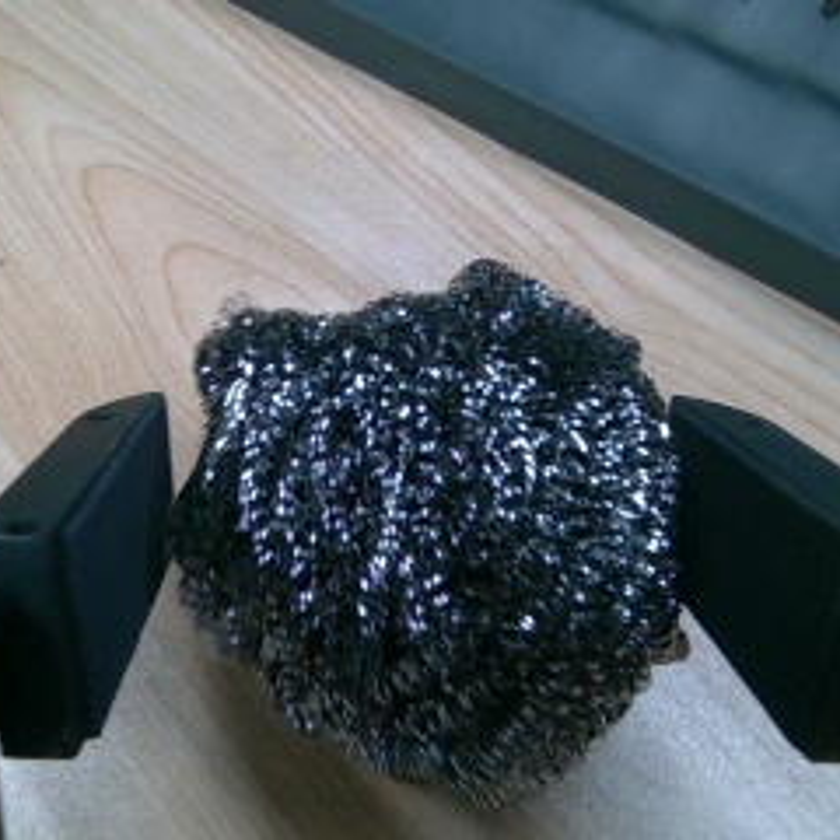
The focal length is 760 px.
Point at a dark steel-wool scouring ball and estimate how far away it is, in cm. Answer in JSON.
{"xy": [421, 523], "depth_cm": 7.8}
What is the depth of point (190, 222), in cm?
15.6
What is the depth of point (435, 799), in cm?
10.6
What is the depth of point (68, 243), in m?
0.15
